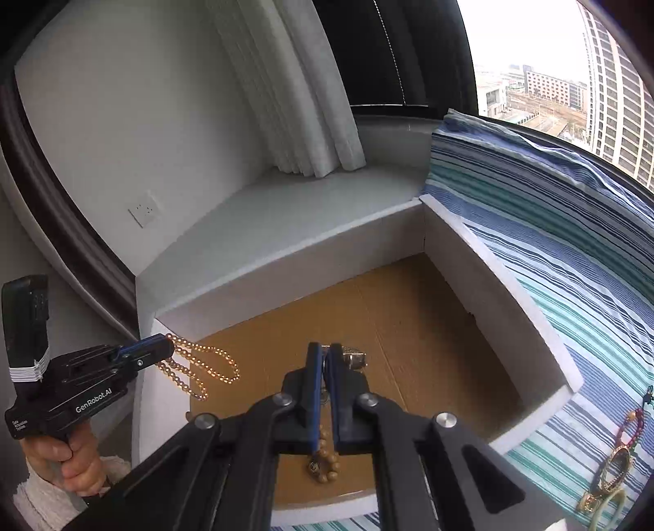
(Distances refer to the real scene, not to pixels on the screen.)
how far point <500, 419> from point <206, 143> around 96.6 centimetres
Give an estimate of the distance between point <466, 263> and point <486, 113>. around 47.2 centimetres
From this vantage point, how far off is point <486, 113>? around 41.0 centimetres
So how much further back is point <129, 341> than point <466, 263>, then? around 34.4 centimetres
How far is point <363, 467> from where the picture was taken? around 21.8 centimetres
